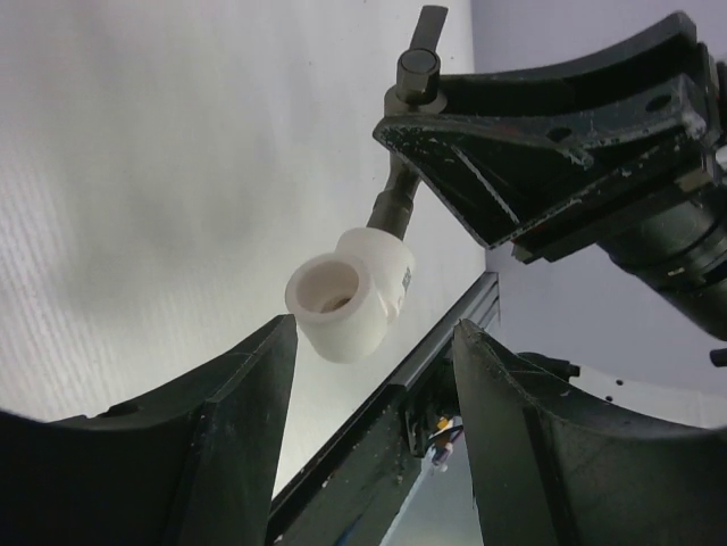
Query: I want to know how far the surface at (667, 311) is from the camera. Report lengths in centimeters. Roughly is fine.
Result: 67 centimeters
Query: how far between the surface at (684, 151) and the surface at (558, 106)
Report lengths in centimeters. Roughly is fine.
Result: 6 centimeters
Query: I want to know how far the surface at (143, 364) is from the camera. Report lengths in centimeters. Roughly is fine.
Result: 21 centimeters
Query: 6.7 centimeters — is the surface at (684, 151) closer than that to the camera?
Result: no
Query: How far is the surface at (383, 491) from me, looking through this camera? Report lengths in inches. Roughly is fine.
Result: 17 inches
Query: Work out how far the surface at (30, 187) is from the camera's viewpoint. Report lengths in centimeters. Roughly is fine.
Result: 17 centimeters
